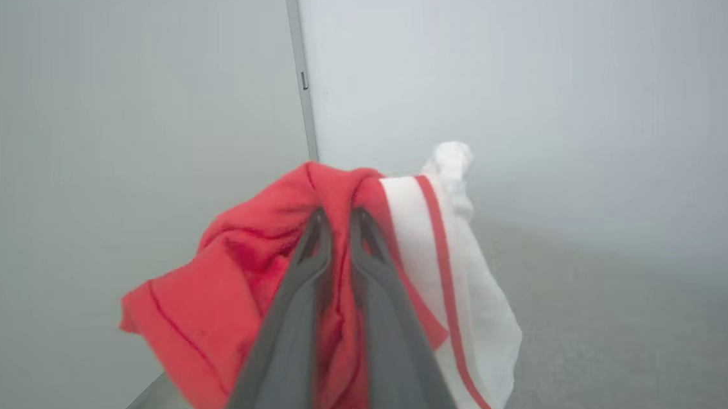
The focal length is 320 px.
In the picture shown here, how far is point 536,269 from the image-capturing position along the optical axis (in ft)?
1.147

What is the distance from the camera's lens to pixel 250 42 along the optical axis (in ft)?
1.640

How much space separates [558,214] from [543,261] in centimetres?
25.1

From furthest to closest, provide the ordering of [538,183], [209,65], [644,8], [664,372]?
1. [538,183]
2. [209,65]
3. [644,8]
4. [664,372]

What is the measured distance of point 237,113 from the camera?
521 millimetres

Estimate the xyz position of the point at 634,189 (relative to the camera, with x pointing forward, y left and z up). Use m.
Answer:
(0.472, -0.408, 0.022)

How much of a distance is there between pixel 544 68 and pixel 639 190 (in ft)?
0.768

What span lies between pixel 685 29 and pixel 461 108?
11.46 inches

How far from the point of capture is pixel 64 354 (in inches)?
15.29

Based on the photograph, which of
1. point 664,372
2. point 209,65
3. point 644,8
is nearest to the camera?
point 664,372

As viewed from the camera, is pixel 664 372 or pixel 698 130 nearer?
pixel 664 372

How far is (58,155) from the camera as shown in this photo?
1.102 feet

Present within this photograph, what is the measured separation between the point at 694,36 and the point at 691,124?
0.362ft

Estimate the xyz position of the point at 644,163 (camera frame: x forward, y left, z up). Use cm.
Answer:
(44.6, -40.3, 5.9)

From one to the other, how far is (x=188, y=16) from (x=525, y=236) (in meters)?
0.532

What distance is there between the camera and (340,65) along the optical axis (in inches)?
24.85

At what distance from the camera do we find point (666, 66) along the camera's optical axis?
37.4 centimetres

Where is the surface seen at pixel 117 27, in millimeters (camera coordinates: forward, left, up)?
(346, 294, 210)

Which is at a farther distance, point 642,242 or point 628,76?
point 642,242

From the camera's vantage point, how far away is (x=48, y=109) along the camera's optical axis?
1.039ft

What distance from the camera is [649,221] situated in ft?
1.588

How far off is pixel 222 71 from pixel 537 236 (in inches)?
19.97
